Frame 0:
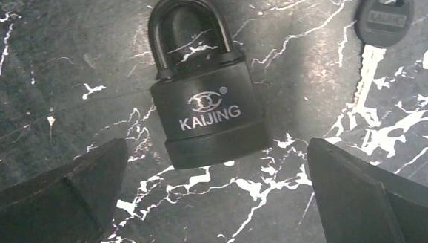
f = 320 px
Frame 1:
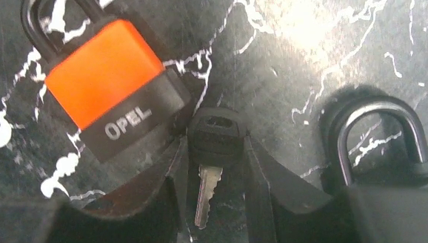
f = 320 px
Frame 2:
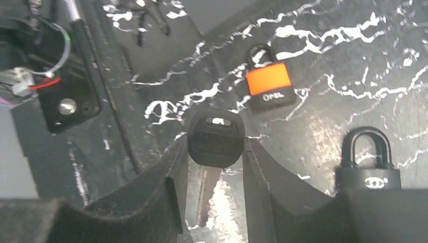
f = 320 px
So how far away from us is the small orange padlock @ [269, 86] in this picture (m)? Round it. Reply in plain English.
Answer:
From the lens, the small orange padlock @ [269, 86] is about 0.33 metres away.
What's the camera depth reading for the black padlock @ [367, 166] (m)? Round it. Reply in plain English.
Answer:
The black padlock @ [367, 166] lies at roughly 0.32 metres from the camera.
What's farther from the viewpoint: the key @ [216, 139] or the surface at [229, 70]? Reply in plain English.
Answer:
Between the key @ [216, 139] and the surface at [229, 70], the more distant from the lens is the surface at [229, 70].
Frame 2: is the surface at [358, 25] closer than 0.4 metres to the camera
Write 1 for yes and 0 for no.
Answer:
1
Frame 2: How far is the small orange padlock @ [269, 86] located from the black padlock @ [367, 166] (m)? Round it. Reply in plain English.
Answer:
Straight-line distance, the small orange padlock @ [269, 86] to the black padlock @ [367, 166]: 0.13 metres.
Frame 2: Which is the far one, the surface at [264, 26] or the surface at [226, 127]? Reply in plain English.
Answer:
Of the surface at [264, 26] and the surface at [226, 127], the one sitting further away is the surface at [264, 26].
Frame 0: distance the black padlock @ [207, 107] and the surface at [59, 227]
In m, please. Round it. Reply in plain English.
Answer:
The segment joining the black padlock @ [207, 107] and the surface at [59, 227] has a length of 0.09 metres.
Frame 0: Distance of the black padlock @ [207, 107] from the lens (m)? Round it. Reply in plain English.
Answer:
Measured from the camera, the black padlock @ [207, 107] is 0.16 metres away.
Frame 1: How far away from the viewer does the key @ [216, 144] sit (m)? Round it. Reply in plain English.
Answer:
The depth at the key @ [216, 144] is 0.15 metres.
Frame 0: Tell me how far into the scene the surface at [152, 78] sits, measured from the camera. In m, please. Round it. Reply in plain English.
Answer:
The camera is separated from the surface at [152, 78] by 0.18 metres.
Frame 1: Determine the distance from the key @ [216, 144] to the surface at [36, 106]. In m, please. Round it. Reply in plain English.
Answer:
The surface at [36, 106] lies at a distance from the key @ [216, 144] of about 0.09 metres.
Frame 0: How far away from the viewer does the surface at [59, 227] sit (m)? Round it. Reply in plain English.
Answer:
From the lens, the surface at [59, 227] is about 0.09 metres away.
